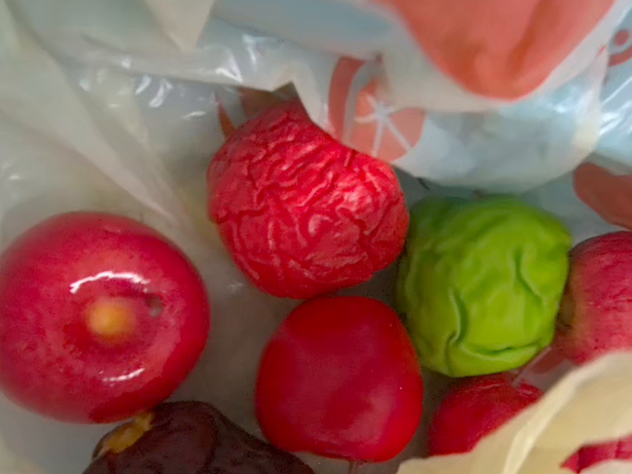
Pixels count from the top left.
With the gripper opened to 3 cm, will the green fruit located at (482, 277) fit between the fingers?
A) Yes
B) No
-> B
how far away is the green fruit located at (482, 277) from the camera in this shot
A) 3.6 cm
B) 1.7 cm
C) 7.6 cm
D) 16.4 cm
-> D
